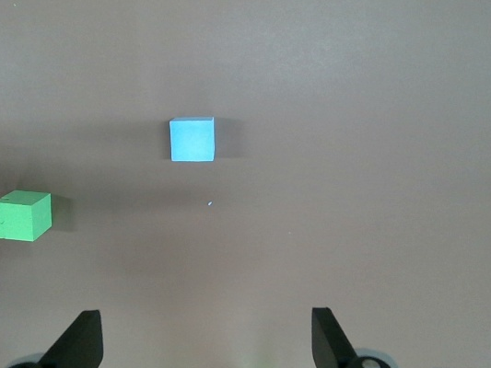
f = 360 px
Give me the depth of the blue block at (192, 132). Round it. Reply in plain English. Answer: Its depth is about 20 inches.
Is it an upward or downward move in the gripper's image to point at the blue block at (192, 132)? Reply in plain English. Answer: Move up in the image.
